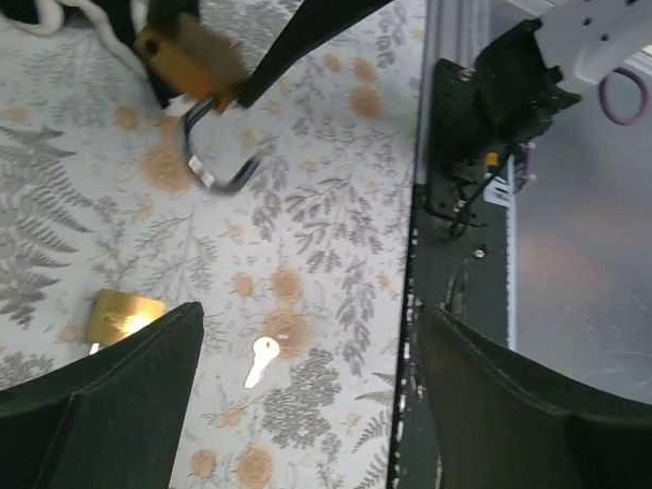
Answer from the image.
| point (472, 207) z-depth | 496 mm |
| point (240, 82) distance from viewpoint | 169 mm |
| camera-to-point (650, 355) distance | 551 mm |
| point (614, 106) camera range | 669 mm |
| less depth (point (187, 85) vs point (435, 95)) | point (187, 85) |
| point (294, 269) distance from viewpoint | 409 mm |
